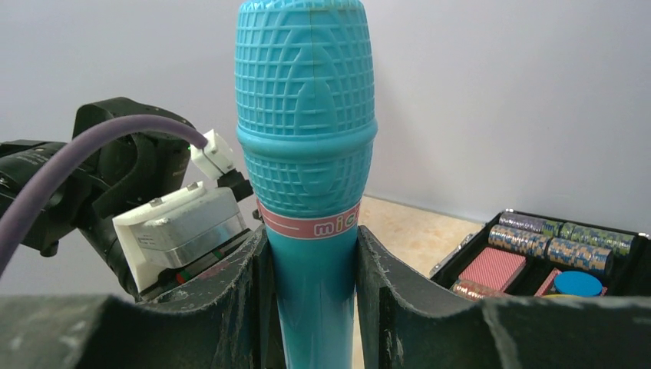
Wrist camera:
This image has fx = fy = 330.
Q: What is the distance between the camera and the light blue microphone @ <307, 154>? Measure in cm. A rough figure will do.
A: Approximately 9 centimetres
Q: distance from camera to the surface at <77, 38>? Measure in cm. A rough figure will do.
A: Approximately 60 centimetres
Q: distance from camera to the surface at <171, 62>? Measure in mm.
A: Approximately 693 millimetres
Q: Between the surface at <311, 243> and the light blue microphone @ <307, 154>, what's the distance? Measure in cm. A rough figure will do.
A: Approximately 3 centimetres
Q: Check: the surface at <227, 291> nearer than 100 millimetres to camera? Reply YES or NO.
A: YES
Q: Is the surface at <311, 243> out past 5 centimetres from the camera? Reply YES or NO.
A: YES
